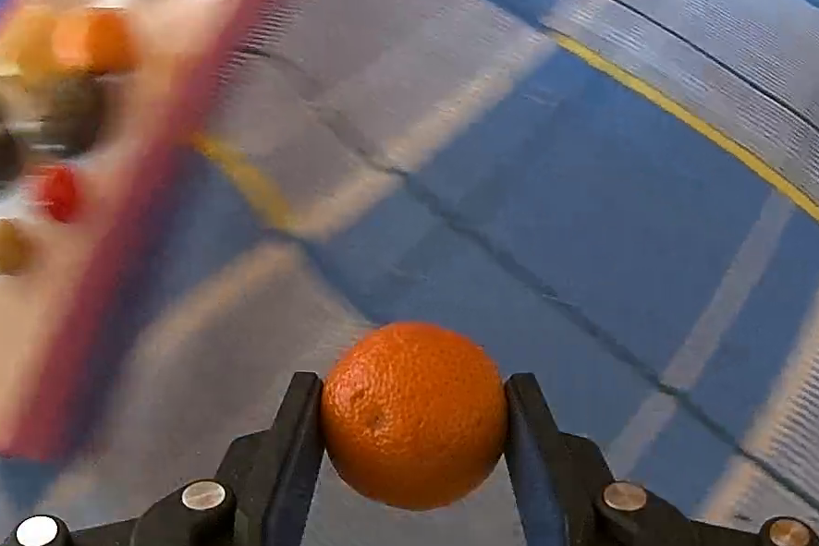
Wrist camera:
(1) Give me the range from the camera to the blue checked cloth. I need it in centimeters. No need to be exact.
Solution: It's 23 centimetres away.
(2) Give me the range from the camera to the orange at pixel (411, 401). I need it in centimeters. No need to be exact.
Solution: It's 10 centimetres away.
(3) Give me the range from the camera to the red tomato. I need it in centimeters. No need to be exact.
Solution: It's 20 centimetres away.
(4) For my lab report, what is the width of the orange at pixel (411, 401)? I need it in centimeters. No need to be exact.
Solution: Maybe 4 centimetres.
